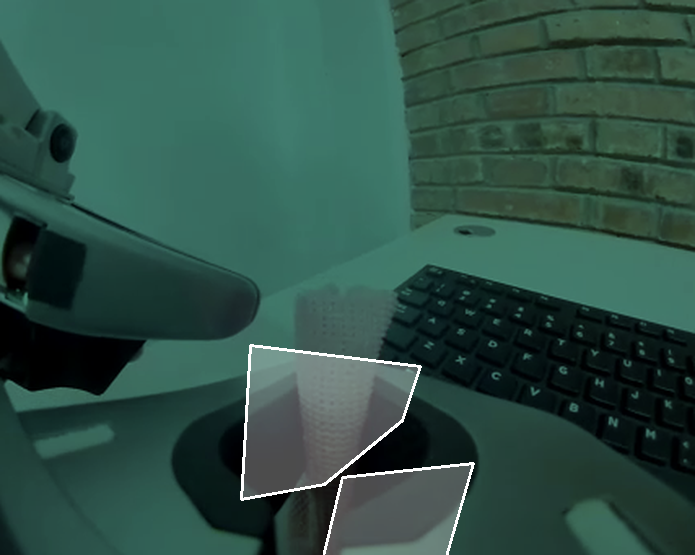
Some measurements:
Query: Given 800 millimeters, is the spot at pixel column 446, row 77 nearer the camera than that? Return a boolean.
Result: True
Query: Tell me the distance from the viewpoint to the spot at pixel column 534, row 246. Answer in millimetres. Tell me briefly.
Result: The depth is 292 millimeters.
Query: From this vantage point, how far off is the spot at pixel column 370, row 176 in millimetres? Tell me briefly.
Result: It's 472 millimeters away.
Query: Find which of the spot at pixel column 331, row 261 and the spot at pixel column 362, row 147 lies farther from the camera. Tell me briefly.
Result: The spot at pixel column 331, row 261, it's more distant.
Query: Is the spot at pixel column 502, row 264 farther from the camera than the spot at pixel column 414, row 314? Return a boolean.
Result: True
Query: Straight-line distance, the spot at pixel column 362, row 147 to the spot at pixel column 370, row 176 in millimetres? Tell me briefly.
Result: 62 millimeters
